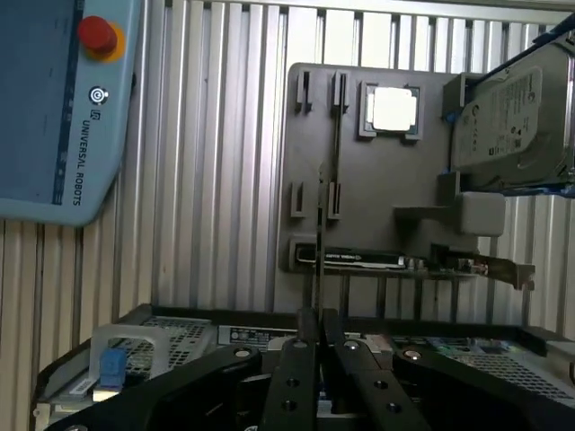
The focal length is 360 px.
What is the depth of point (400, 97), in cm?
35.1
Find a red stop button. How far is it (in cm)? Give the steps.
Location: (96, 35)
Endpoints: (85, 47), (109, 23)
Size in the image = √((109 - 85)² + (47 - 23)²) = 34 px
Actual size ≈ 3.0 cm
Depth = focal length × actual size / size in the image = 360 × 3.0 / 34 = 31.8 cm
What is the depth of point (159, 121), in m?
0.367
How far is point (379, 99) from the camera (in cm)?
35.1
